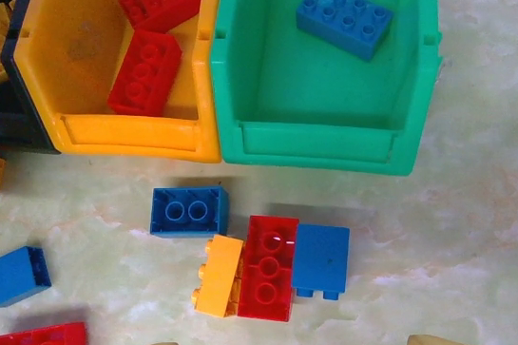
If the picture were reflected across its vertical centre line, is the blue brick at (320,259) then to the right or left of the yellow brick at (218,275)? left
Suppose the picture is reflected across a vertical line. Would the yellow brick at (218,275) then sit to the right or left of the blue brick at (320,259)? right
